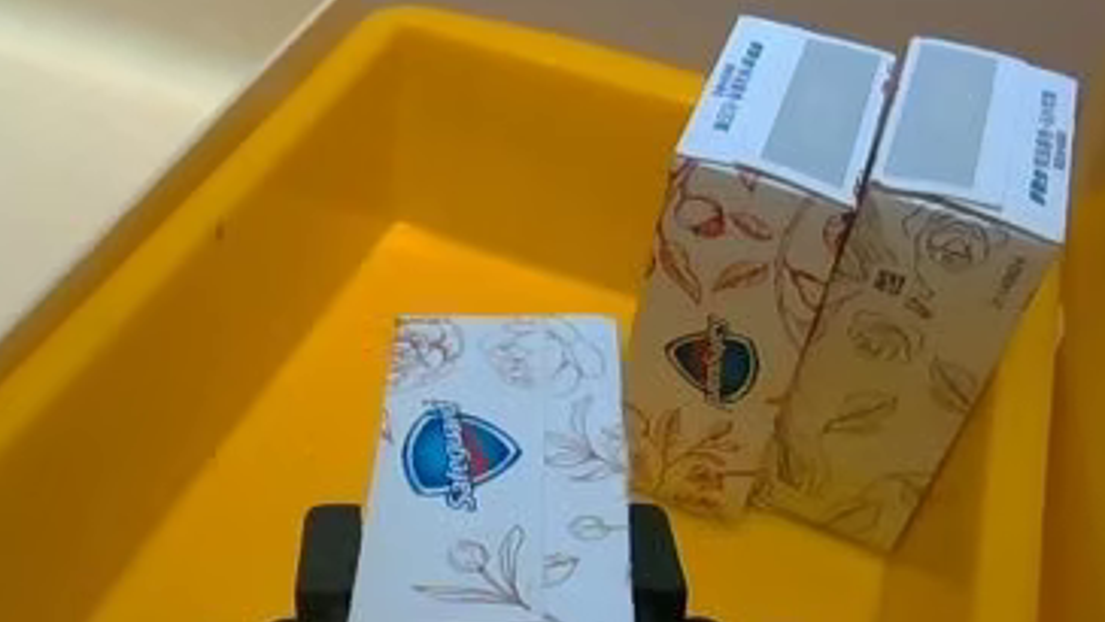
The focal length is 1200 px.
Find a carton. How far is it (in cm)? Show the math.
Pixel: (493, 571)
Endpoints: (362, 558), (629, 558)
Apparent span = 629 - 362 = 267 px
True span: about 3.4 cm
Distance from the camera = focal length * true span / apparent span = 1200 * 3.4 / 267 = 15.3 cm
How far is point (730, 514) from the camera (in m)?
0.281
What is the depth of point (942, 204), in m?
0.218
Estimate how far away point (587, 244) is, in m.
0.337
